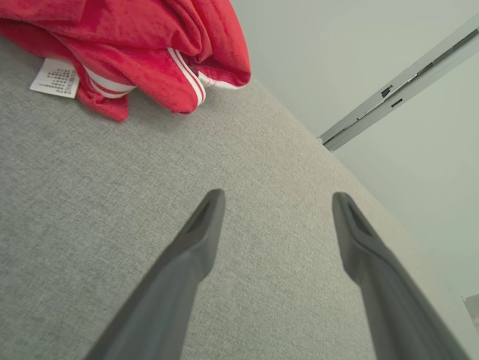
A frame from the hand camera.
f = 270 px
<question>If the white care tag seen at 57,80 swapped spots with whatever lies at the centre of the frame, would the white care tag seen at 57,80 head right or left?</question>
<answer>right</answer>
<question>Would the white care tag seen at 57,80 be left of centre in a horizontally flipped copy of this image?</question>
<answer>no</answer>
